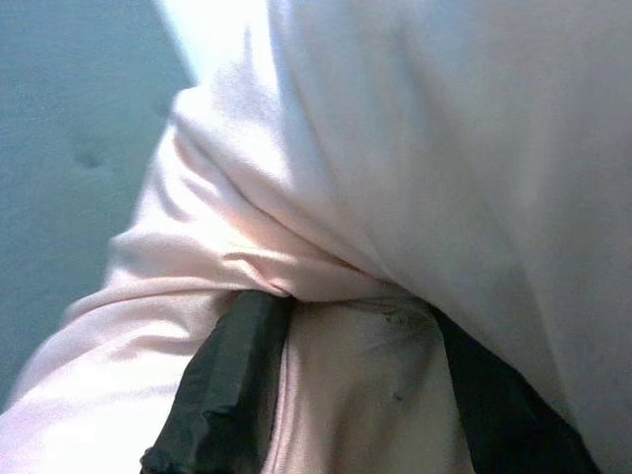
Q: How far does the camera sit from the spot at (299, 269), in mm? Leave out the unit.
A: 89
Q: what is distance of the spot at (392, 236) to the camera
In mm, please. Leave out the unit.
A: 70
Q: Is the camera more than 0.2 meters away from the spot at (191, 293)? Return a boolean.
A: false
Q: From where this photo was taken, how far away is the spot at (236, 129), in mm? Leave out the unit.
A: 91
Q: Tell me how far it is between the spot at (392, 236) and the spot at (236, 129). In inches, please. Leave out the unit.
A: 1.8
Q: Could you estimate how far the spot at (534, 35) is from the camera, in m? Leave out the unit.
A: 0.061
